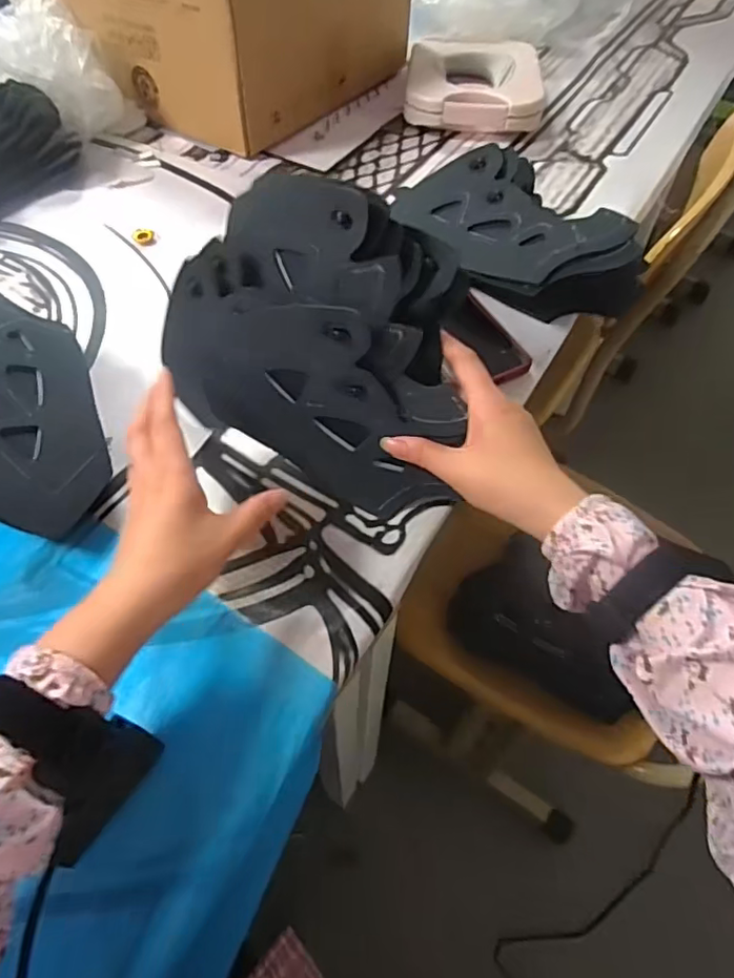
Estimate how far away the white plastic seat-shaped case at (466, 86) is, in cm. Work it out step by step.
Edge pixels: (405, 87), (545, 91)
Actual size: about 17.7 cm
Size in pixels = sqrt((545 - 405)^2 + (91 - 87)^2) = 140 px
Focal length: about 610 px
Distance from the camera = focal length * actual size / size in pixels = 610 * 17.7 / 140 = 77.1 cm
